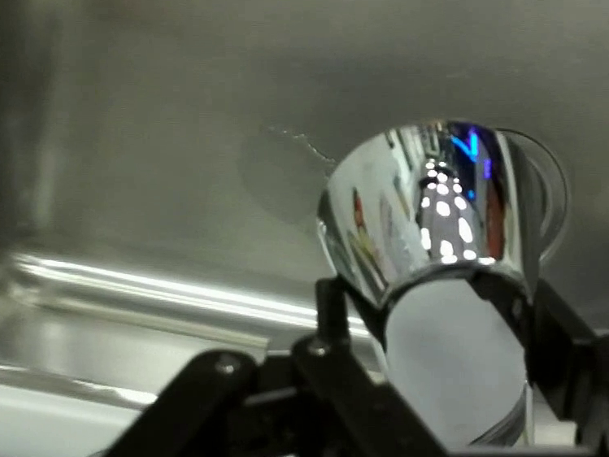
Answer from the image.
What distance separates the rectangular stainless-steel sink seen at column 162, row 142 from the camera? 444 mm
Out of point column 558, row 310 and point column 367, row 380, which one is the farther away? point column 558, row 310
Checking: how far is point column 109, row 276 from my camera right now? 448 mm
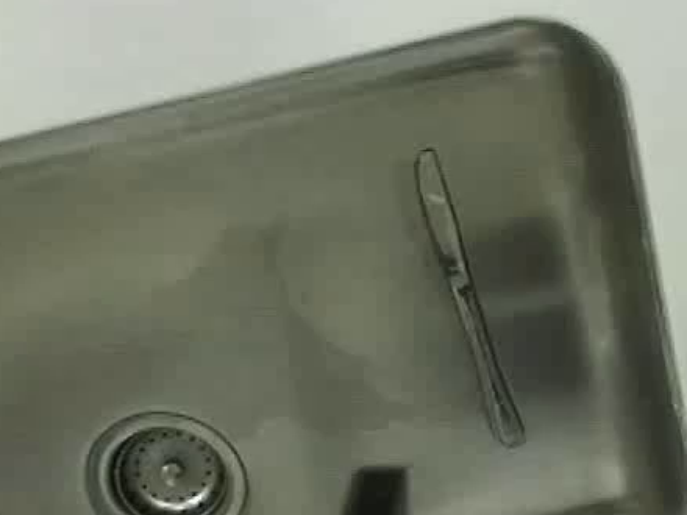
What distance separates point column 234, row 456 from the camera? 841 mm
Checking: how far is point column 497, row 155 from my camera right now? 743 mm
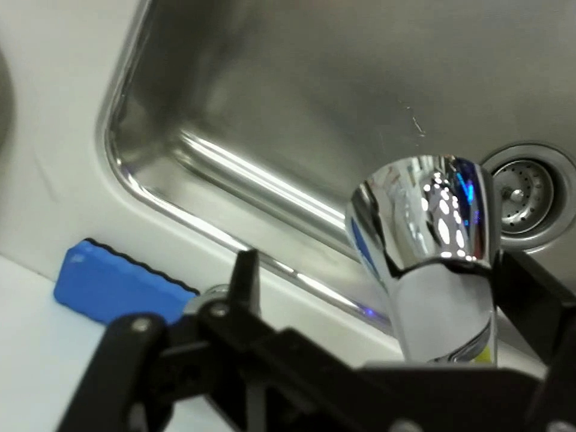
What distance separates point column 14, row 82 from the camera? 330 mm
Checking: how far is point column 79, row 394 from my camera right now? 86 mm
